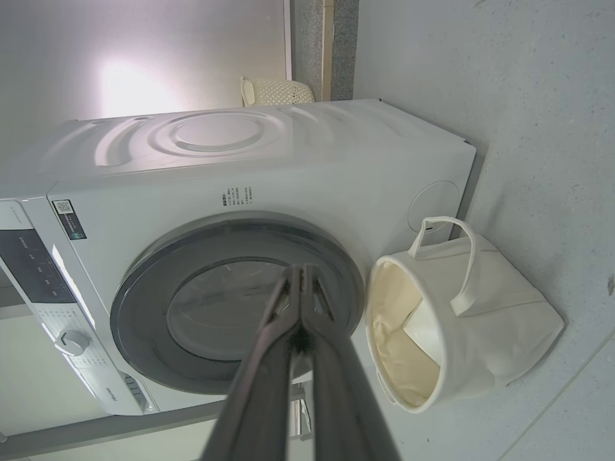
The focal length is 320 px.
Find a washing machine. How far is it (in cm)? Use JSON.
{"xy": [311, 167], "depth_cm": 50.5}
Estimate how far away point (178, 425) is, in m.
2.162
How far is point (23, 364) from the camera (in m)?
1.513
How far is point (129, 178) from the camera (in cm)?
45.8
